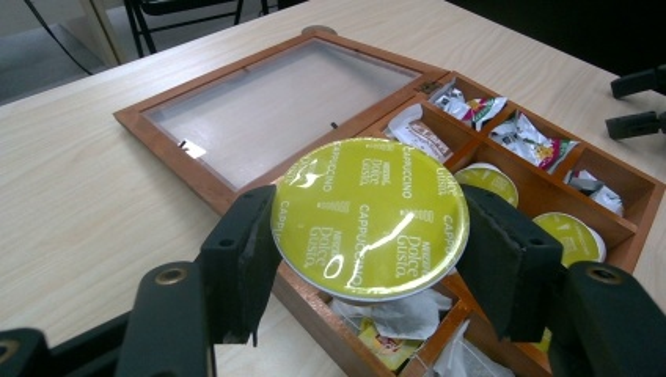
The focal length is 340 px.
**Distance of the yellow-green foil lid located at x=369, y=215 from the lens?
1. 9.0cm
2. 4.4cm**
1.

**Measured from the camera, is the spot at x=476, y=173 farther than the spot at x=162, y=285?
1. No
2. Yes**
2.

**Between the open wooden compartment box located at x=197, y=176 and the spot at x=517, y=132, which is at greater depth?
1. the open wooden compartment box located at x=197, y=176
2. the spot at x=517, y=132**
2.

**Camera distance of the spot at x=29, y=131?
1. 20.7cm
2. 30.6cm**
2.

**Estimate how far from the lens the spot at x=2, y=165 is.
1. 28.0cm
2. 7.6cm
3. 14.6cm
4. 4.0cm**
1.

